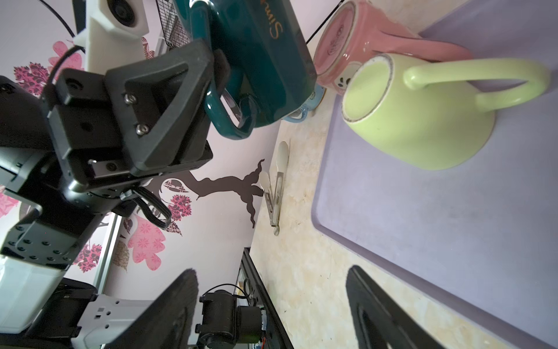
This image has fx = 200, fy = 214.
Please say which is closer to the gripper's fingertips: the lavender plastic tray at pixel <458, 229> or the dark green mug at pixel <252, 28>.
the dark green mug
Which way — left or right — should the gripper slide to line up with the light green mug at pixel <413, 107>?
right
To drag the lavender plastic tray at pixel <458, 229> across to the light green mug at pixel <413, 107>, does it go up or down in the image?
up
